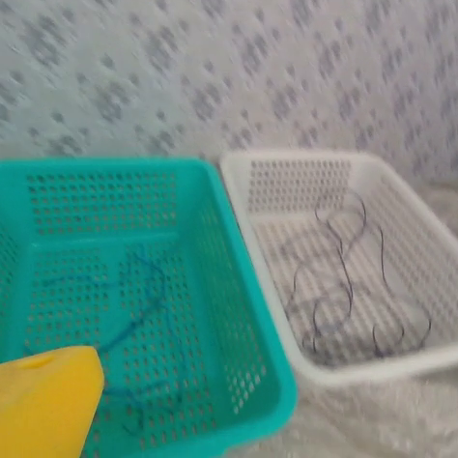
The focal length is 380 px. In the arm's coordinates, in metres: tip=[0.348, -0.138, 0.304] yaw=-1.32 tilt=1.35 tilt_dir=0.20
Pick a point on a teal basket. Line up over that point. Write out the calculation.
Teal basket: pixel (118, 257)
Going straight down, the gripper lands: below the image
Offset right in the image ≈ -0.163 m
Offset up in the image ≈ 0.298 m
Image right, in the arm's axes = (cos(yaw), sin(yaw)) = (cos(-1.32), sin(-1.32)) = (0.248, -0.969)
Image up, in the arm's axes = (-sin(yaw), cos(yaw)) = (0.969, 0.248)
Move = offset right · image right + offset up · image up = -0.163 · (0.248, -0.969) + 0.298 · (0.969, 0.248) = (0.248, 0.232) m
New position = tip + move = (0.348, -0.138) + (0.248, 0.232) = (0.596, 0.094) m
Distance to move = √(0.248² + 0.232²) = 0.340 m
Already lined up (within 0.02 m)? 0.340 ≥ 0.02, so no
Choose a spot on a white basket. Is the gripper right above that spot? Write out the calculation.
White basket: pixel (436, 298)
Going straight down, the gripper lands: below the image
Offset right in the image ≈ 0.237 m
Offset up in the image ≈ 0.268 m
Image right, in the arm's axes = (cos(yaw), sin(yaw)) = (cos(-1.32), sin(-1.32)) = (0.248, -0.969)
Image up, in the arm's axes = (-sin(yaw), cos(yaw)) = (0.969, 0.248)
Move = offset right · image right + offset up · image up = 0.237 · (0.248, -0.969) + 0.268 · (0.969, 0.248) = (0.318, -0.163) m
New position = tip + move = (0.348, -0.138) + (0.318, -0.163) = (0.666, -0.301) m
Distance to move = √(0.318² + (-0.163)²) = 0.357 m
Lined up (within 0.02 m)? 0.357 ≥ 0.02, so no
